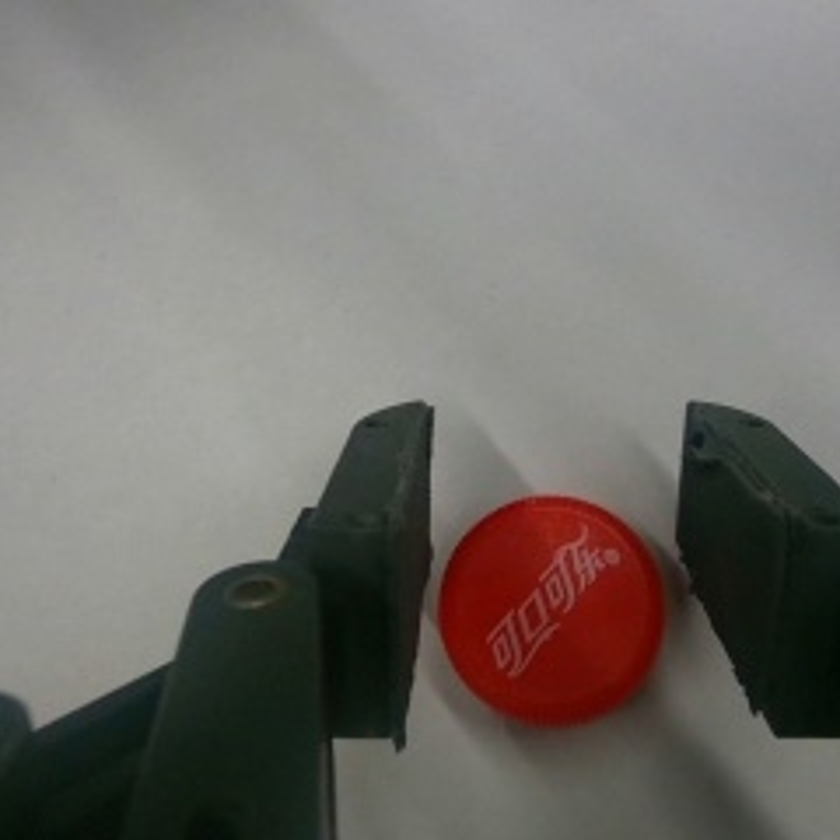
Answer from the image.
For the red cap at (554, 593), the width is 0.03 meters.
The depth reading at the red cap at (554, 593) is 0.09 meters.
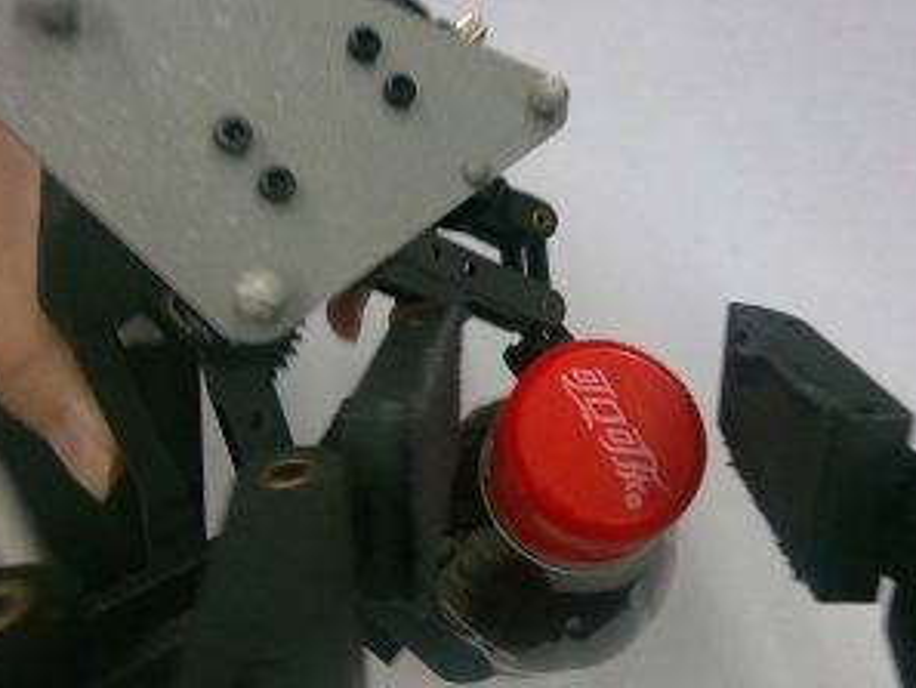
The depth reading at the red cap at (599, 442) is 0.10 meters.
